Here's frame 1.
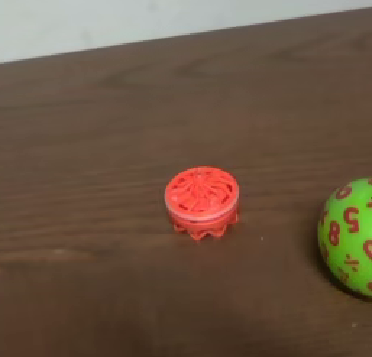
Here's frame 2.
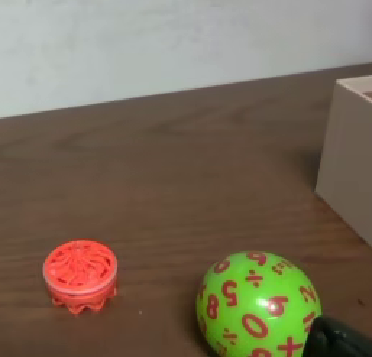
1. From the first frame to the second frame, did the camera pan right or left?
right
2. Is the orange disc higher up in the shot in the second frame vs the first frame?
no
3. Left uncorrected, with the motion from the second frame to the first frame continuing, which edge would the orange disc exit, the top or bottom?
top
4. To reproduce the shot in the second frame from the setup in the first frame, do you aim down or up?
up
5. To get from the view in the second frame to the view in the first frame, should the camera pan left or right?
left
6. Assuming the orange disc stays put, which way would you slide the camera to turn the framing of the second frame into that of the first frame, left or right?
left
